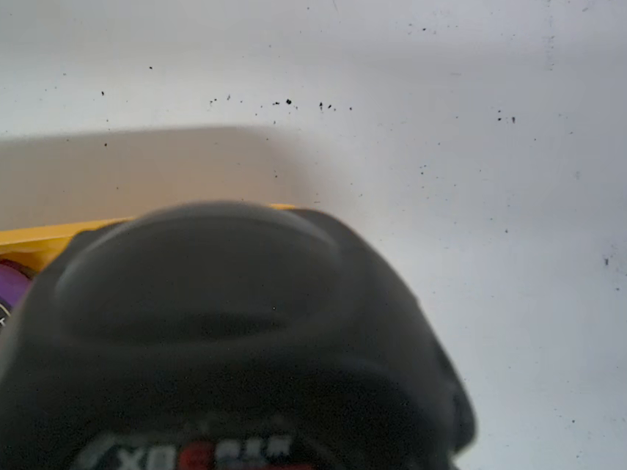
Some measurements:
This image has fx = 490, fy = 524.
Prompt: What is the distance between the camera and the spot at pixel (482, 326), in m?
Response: 0.364 meters

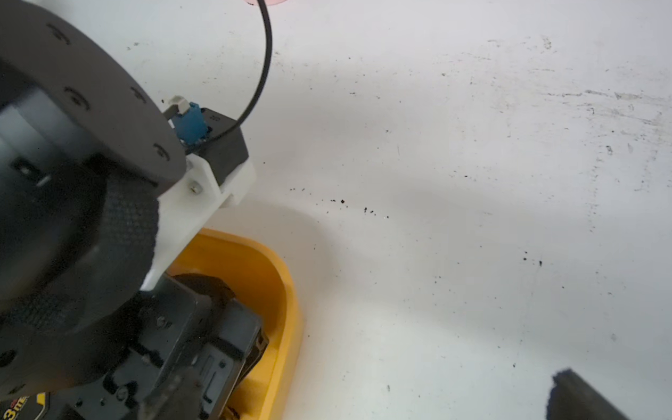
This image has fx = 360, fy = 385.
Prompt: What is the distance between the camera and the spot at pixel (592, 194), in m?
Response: 0.286 meters

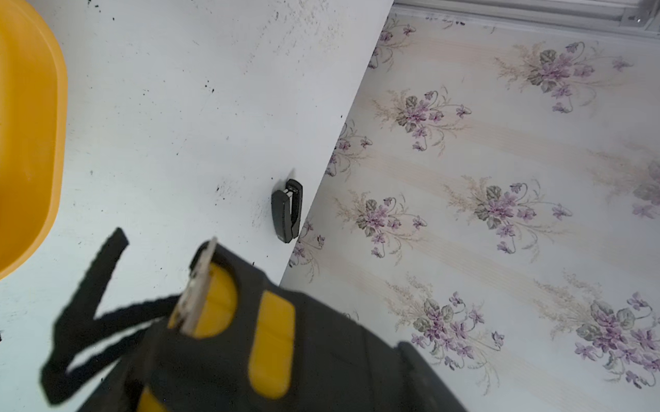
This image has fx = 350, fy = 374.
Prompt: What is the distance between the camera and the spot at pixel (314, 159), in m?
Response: 0.622 meters

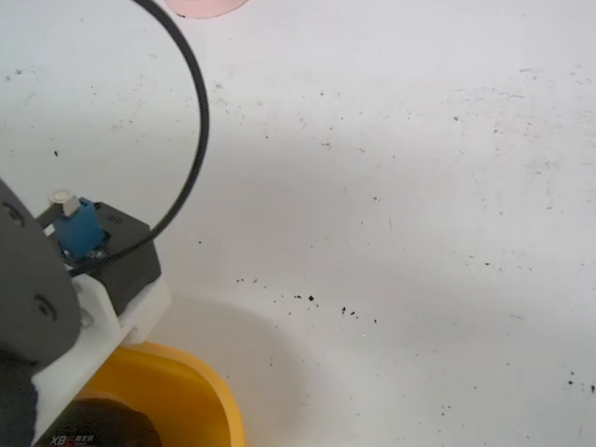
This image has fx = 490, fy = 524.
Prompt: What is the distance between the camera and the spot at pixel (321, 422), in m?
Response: 0.266 meters

